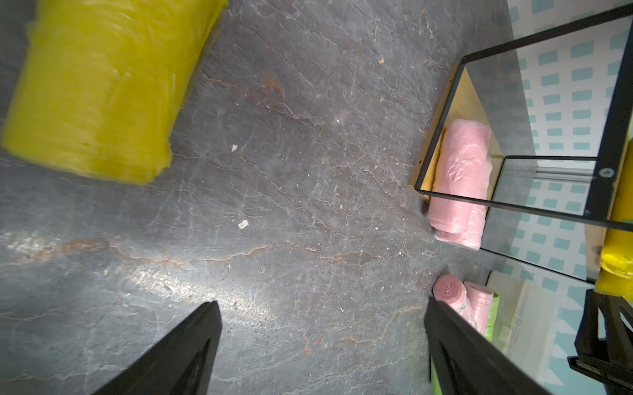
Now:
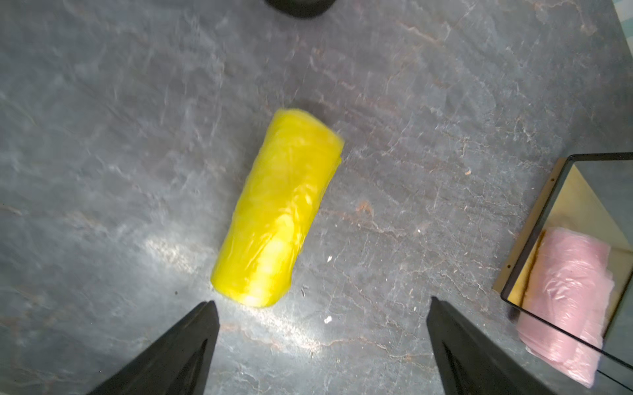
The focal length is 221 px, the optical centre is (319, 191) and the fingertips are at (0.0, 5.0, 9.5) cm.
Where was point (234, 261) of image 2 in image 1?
[38, 99]
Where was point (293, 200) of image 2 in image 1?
[140, 5]
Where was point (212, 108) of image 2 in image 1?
out of view
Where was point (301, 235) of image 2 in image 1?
[174, 79]
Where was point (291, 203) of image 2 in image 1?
[135, 7]
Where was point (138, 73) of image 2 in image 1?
out of view
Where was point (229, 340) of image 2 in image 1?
[92, 264]
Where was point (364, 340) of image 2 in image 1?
[291, 244]
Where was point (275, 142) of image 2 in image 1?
out of view
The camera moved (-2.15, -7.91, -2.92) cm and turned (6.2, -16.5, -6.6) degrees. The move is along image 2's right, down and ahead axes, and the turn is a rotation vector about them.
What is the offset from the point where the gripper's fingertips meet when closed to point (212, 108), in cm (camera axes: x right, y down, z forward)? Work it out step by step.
Match in image 1: out of view, so can't triangulate
Estimated depth ≈ 17.4 cm
Right of the camera ≈ -8.4 cm
Down from the camera ≈ -6.2 cm
Offset = (right, down, depth) − fingertips = (-8.4, -6.2, 17.4) − (0.0, 5.0, 9.5) = (-8.4, -11.2, 7.9) cm
Between the fingers? no
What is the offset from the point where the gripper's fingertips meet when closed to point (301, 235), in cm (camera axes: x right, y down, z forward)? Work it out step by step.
Match in image 1: (174, 79)
Lens distortion: small
Corrected for the turn = (174, 79) rotated by (-6.2, 16.5, 6.6) degrees = (266, 109)
Shift in y = 109 − 235 = -126 px
Pixels from centre = 109 − 191 = -82 px
Depth = (focal length × move down − pixels from centre × move ahead) / shift = (221 × (-7.91) − (-82) × (-2.92)) / (-126) = (-1748.11 − 239.44) / (-126) = -1987.55 / (-126) = 15.8 cm
Right of the camera ≈ -1.2 cm
Down from the camera ≈ 3.0 cm
Offset = (right, down, depth) − fingertips = (-1.2, 3.0, 15.8) − (0.0, 5.0, 9.5) = (-1.2, -2.0, 6.3) cm
Between the fingers? no
